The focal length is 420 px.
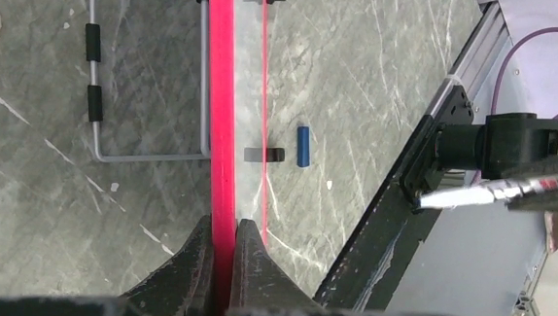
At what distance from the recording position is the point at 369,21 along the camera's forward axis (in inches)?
20.23

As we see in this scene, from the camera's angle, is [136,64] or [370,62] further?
[370,62]

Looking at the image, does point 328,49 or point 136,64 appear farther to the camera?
point 328,49

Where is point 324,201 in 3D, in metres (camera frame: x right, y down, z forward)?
(0.050, 0.050, 0.474)

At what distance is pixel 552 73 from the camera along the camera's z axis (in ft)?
2.55

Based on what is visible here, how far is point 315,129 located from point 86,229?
256 millimetres

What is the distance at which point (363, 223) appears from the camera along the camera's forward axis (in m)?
0.52

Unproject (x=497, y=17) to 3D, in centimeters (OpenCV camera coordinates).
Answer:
(35.7, -23.1, 72.4)

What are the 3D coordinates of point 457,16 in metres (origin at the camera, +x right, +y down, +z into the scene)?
(0.263, -0.210, 0.650)

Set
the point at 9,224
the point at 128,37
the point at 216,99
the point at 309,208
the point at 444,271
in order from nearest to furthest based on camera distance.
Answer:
the point at 216,99 < the point at 9,224 < the point at 128,37 < the point at 309,208 < the point at 444,271

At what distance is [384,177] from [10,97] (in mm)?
425

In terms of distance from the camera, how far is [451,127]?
1.951ft

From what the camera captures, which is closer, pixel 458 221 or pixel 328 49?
pixel 328 49

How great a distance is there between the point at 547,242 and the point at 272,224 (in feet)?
2.60

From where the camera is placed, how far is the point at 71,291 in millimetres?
297

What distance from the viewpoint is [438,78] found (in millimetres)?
623

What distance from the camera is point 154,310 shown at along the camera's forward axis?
0.07m

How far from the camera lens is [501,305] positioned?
80.6cm

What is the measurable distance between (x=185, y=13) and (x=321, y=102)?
7.01 inches

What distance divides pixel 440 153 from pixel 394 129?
88mm

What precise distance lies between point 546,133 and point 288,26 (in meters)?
0.32

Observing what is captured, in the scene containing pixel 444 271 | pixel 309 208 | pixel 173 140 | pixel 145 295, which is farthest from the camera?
pixel 444 271

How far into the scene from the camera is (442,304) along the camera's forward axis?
65.6 cm
